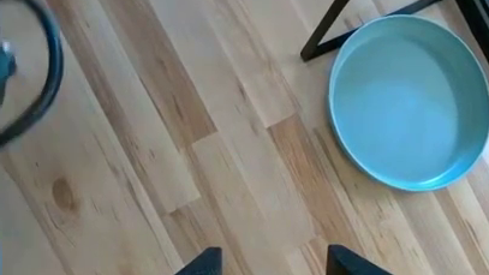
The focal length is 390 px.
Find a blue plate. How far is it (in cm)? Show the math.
Pixel: (410, 103)
Endpoints: (409, 16), (409, 190)
Span in pixels = 190 − 16 = 174 px
Actual span ≈ 18.5 cm
Depth = focal length × actual span ÷ span in pixels = 390 × 18.5 ÷ 174 = 41.5 cm
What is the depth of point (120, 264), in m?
0.353
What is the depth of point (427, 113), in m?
0.423
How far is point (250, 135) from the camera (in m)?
0.387
